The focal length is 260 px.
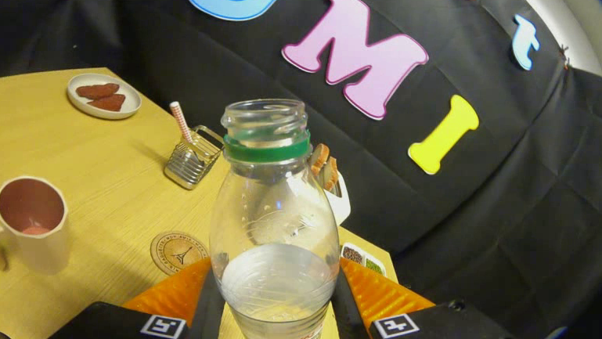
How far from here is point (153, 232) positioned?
1.093ft

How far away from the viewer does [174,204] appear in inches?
16.32

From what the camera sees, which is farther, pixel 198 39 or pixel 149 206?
pixel 198 39

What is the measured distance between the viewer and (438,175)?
0.79 meters

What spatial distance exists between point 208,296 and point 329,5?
29.66 inches

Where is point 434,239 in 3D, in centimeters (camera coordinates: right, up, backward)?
(53.4, -32.4, -88.7)

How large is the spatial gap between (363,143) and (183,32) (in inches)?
25.30

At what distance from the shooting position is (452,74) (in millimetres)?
655

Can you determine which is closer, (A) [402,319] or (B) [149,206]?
(A) [402,319]

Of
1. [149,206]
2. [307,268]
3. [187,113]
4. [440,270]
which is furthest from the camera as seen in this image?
[440,270]

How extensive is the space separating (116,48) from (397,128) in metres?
0.94

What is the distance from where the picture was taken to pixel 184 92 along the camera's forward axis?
2.120ft

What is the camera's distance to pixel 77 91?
0.42 meters

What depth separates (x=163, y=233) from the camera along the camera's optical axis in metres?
0.34

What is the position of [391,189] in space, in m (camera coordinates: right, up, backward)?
(0.296, -0.078, -0.798)

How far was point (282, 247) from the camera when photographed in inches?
3.51

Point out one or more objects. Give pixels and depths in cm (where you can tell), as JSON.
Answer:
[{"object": "white plate", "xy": [104, 96], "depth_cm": 48.3}, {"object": "round brown coaster", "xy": [177, 252], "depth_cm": 33.0}, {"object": "small dish", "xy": [364, 257], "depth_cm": 59.8}, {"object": "clear plastic bottle", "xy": [274, 230]}, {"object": "wire holder", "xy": [194, 157]}, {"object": "white container", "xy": [342, 200], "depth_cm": 42.9}]

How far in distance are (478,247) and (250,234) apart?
39.79 inches
